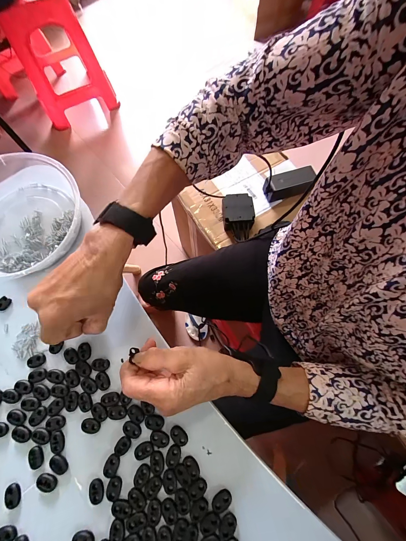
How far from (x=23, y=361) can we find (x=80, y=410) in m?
0.099

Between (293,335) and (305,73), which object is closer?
(305,73)

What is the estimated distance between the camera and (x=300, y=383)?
0.906 feet

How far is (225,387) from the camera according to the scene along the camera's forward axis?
0.822 feet

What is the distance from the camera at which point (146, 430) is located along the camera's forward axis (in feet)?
0.903

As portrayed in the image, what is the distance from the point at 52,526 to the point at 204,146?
43.5 centimetres

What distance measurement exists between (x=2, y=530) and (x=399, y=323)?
0.455 metres

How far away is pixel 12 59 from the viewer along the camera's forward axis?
1410 millimetres

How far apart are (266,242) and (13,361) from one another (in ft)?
1.469

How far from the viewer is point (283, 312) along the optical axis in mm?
404

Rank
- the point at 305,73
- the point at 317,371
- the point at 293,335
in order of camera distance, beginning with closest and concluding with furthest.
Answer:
1. the point at 305,73
2. the point at 317,371
3. the point at 293,335

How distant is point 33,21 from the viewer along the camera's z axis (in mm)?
1114

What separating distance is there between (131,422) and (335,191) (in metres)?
0.347

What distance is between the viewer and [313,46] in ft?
0.643

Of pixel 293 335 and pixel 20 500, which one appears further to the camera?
pixel 293 335

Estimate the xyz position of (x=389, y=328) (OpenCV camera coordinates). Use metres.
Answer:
(0.181, 0.056, 0.232)

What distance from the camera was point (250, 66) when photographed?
236 millimetres

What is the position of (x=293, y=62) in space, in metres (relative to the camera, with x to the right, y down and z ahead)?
(0.078, -0.180, 0.206)

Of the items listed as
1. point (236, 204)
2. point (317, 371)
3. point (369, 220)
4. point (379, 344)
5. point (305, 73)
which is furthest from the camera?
point (236, 204)

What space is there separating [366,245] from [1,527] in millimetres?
487

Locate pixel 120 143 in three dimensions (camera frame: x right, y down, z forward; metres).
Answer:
(-0.542, -0.834, 1.573)

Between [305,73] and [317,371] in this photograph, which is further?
[317,371]

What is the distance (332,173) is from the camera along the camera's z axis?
0.802 ft
